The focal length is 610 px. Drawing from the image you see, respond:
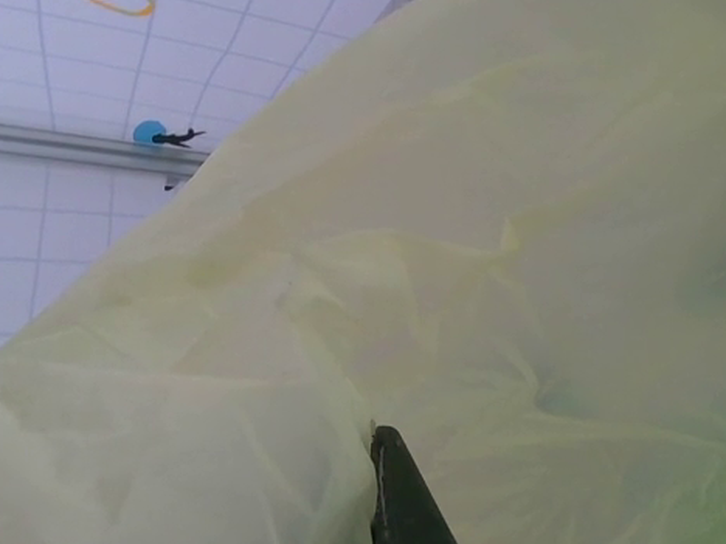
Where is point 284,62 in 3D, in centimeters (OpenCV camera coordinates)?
(-8.5, -22.8, 64.8)

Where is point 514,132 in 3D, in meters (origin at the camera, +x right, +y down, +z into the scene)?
(0.061, -0.056, 0.241)

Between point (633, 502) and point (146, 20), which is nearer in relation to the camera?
point (633, 502)

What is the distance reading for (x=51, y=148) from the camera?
770 millimetres

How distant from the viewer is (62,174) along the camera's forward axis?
79.5 cm

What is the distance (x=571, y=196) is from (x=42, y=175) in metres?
0.747

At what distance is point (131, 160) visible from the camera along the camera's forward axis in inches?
32.01

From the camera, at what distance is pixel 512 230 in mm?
243

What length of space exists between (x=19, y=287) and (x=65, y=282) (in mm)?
53

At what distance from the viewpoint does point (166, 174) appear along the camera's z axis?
0.842 m

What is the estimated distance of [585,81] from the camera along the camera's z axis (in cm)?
23.8

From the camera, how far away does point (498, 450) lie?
237 mm

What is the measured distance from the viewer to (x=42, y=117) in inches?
29.01

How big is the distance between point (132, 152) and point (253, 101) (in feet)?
0.679

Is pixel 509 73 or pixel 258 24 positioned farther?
pixel 258 24

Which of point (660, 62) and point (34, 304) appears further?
point (34, 304)

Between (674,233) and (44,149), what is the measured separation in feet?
2.513
